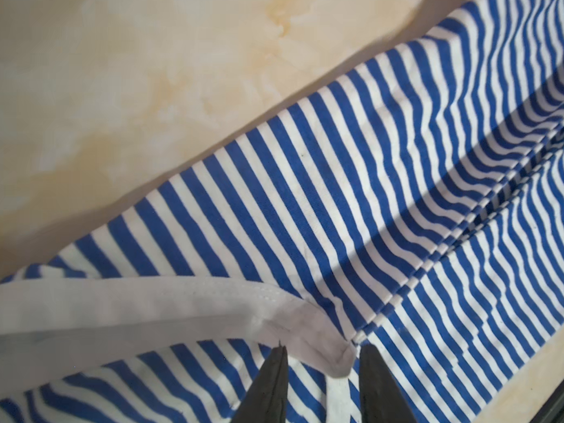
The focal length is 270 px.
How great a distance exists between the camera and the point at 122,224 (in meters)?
0.103

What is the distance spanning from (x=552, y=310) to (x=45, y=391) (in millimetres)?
260

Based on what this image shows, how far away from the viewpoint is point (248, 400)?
7.1 cm

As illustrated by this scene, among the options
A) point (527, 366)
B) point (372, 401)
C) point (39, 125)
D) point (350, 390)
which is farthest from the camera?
point (527, 366)

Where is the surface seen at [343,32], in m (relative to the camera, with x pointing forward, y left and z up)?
(0.111, -0.026, 0.070)

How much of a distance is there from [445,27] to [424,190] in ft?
0.218

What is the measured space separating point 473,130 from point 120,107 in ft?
0.497

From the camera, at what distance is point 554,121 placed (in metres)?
0.123

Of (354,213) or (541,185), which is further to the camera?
(541,185)

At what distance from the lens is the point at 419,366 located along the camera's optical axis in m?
0.144

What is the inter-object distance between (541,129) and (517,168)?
0.080 ft

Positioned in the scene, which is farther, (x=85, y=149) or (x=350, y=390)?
(x=350, y=390)

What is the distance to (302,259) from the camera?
0.119m

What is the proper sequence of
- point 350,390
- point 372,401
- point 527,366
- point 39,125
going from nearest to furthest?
point 372,401 < point 39,125 < point 350,390 < point 527,366

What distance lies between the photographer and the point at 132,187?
0.109 meters

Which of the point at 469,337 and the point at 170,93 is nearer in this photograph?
the point at 170,93

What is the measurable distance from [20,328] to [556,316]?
0.866 feet

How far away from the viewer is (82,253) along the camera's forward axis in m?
0.101

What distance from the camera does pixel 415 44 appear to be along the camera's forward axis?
107mm

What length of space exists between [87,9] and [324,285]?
0.410 ft

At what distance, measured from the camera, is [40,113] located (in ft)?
0.331

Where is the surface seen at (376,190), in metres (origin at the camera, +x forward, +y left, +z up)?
(0.119, -0.043, 0.009)

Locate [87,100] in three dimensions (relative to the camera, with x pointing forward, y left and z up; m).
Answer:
(0.102, 0.064, 0.035)
